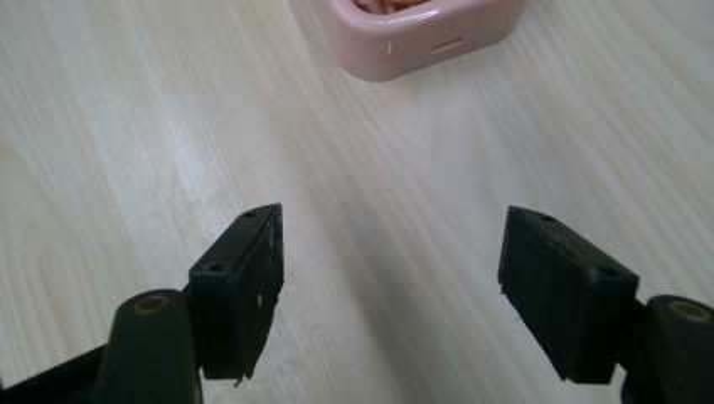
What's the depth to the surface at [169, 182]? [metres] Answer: Roughly 0.156 metres
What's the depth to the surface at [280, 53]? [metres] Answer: Roughly 0.162 metres
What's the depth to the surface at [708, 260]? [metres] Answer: Roughly 0.144 metres
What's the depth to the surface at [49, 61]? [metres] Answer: Roughly 0.165 metres
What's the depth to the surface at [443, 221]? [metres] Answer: Roughly 0.150 metres
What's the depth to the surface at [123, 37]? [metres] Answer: Roughly 0.166 metres
